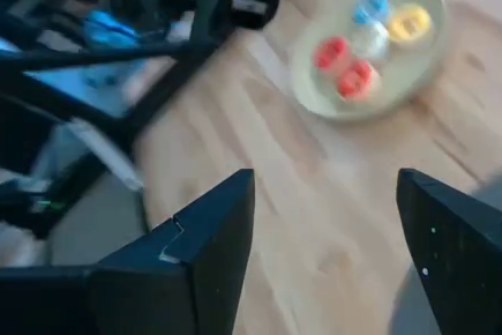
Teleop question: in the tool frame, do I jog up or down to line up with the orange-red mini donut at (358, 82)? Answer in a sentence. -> The gripper should go down.
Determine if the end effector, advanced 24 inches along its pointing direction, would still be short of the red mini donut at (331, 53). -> no
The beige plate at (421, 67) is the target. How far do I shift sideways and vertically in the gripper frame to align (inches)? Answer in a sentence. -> The gripper should go 4.6 inches right and 1.0 inches down.
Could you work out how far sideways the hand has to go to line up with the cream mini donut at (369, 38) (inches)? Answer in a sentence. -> My estimate is 2.7 inches right.
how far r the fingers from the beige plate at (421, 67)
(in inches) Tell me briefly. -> 12.3 inches away.
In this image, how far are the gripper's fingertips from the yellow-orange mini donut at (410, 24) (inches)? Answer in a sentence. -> The gap is 13.3 inches.
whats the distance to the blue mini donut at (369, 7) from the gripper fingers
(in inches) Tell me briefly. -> About 14.8 inches straight-line.
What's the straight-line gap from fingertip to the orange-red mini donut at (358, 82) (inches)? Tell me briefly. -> Close to 12.1 inches.
